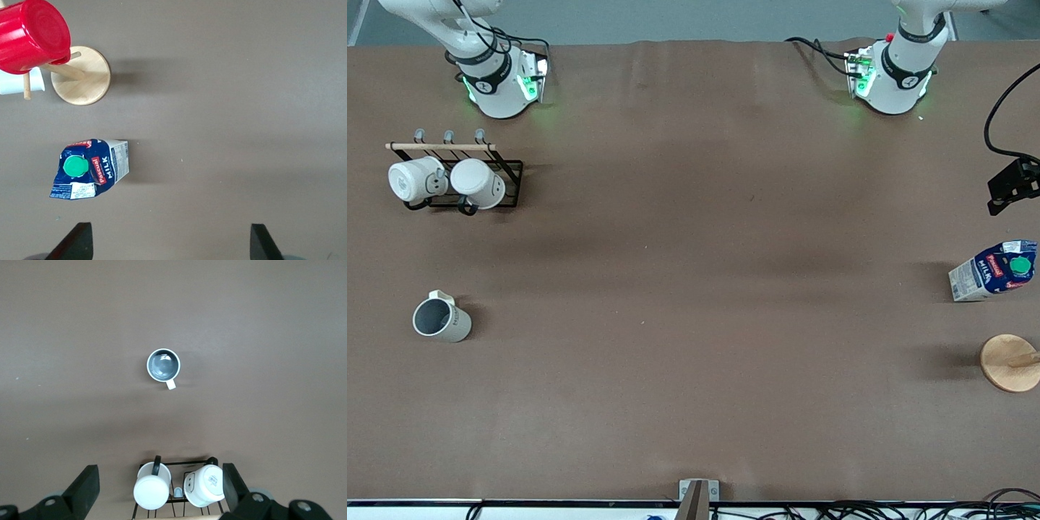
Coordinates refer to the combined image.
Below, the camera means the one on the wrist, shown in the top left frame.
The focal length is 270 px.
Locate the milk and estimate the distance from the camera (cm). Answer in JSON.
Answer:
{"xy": [90, 171], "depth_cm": 41.0}

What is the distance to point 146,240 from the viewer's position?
0.606 meters

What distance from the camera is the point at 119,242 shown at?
0.610 metres

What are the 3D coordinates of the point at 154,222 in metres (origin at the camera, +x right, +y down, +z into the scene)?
(-0.041, 0.210, 0.603)

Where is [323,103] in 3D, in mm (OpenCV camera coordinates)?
(328, -58, 568)

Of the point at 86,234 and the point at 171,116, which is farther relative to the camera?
the point at 171,116

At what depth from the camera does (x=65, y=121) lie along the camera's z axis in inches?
23.66

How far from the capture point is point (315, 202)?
580mm

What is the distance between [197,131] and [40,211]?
39.9 cm

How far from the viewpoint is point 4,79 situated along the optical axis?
0.433m

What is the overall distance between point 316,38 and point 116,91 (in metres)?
0.444

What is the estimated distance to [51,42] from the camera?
309 mm

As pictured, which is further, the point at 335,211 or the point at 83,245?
the point at 335,211

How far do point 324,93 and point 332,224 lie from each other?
0.976 ft

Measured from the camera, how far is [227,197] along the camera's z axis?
0.590 m

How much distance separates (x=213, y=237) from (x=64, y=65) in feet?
1.544

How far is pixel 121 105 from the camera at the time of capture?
59.3cm

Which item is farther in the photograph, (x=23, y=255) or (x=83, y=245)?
(x=23, y=255)
